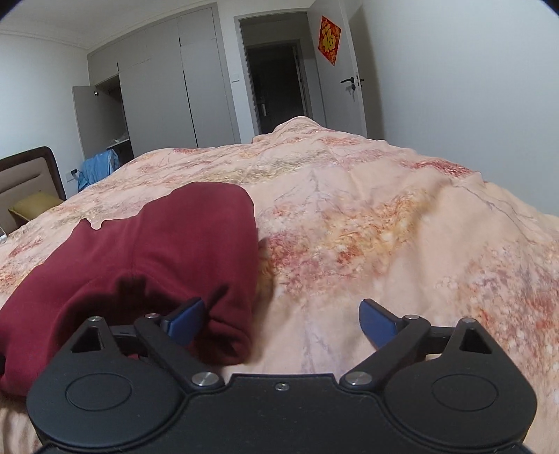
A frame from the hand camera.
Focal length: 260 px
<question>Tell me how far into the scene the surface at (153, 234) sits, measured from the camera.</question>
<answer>18.7 centimetres</answer>
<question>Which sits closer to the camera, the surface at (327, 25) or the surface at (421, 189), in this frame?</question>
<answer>The surface at (421, 189)</answer>
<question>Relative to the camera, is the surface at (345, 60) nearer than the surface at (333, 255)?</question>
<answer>No</answer>
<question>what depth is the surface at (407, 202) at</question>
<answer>24.4 centimetres</answer>
